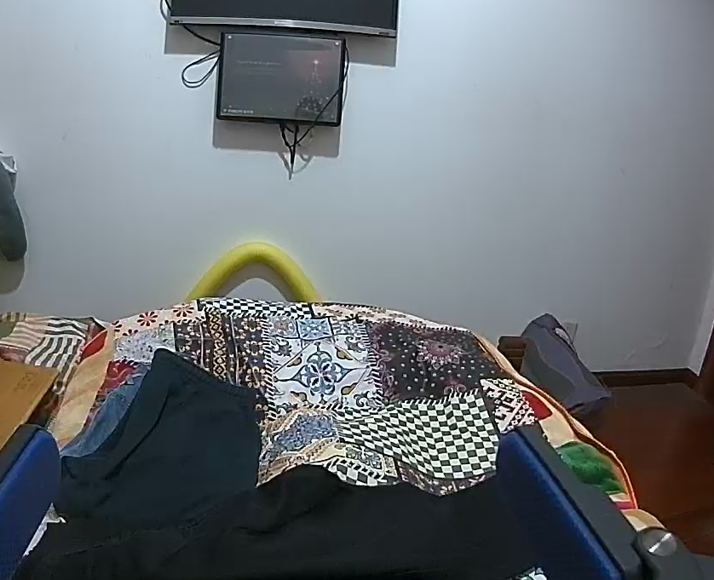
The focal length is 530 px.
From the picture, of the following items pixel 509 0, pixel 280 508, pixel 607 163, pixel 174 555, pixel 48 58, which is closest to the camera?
pixel 174 555

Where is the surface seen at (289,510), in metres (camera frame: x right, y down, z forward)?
(-0.064, 0.226, 0.500)

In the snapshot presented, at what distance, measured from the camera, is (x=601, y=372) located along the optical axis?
219.7cm

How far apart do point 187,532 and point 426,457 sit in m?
0.399

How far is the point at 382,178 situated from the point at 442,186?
0.723 feet

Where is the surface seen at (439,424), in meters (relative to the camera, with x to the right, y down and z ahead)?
(0.138, 0.219, 0.835)

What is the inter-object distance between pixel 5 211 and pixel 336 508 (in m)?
1.584

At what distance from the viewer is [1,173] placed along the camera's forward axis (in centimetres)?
142.8

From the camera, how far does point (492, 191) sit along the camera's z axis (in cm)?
184.0

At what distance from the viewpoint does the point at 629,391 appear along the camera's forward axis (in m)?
2.159

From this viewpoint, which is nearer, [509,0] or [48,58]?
[48,58]

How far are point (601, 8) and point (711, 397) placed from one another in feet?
5.794

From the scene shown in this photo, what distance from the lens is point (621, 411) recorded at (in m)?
1.986

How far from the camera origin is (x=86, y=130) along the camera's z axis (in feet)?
5.073

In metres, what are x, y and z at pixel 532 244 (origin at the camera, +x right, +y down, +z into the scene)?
(0.680, -0.169, 1.935)

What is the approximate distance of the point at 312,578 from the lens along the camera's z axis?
0.406 meters

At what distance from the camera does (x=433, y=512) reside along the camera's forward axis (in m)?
0.568

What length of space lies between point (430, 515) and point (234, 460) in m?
0.287

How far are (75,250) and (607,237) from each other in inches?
80.84

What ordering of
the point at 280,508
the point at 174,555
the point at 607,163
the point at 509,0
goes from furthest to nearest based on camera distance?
the point at 607,163 → the point at 509,0 → the point at 280,508 → the point at 174,555

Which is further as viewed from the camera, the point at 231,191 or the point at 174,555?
the point at 231,191

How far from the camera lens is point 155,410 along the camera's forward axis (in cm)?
70.0

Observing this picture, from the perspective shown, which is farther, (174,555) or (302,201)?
(302,201)
